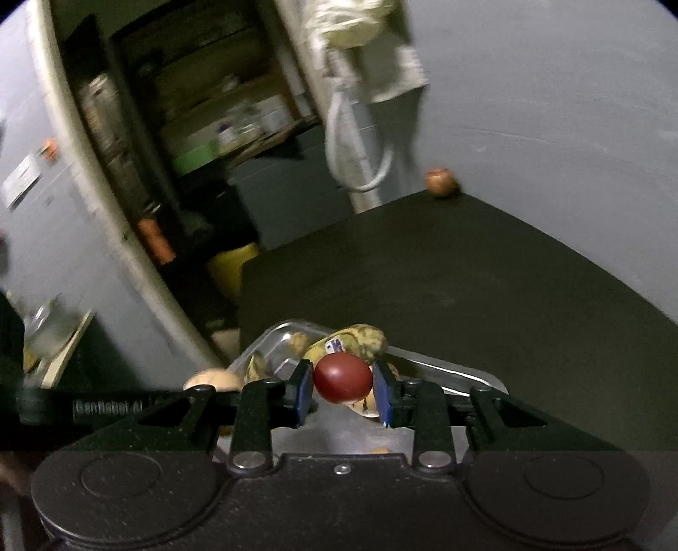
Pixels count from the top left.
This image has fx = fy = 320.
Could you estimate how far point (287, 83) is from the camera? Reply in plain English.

The depth of point (287, 83) is 168.0 centimeters.

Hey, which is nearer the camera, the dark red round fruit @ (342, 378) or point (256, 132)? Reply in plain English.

Checking the dark red round fruit @ (342, 378) against point (256, 132), the one with less depth is the dark red round fruit @ (342, 378).

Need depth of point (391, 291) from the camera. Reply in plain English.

In this image, the depth of point (391, 291) is roughly 42.0 centimeters.

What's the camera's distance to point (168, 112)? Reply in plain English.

The camera sees point (168, 112) at a depth of 158.9 centimeters.

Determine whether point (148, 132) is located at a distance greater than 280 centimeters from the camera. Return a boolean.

false

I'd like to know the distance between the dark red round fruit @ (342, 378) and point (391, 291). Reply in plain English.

Taking depth into account, the dark red round fruit @ (342, 378) and point (391, 291) are 28.1 centimeters apart.

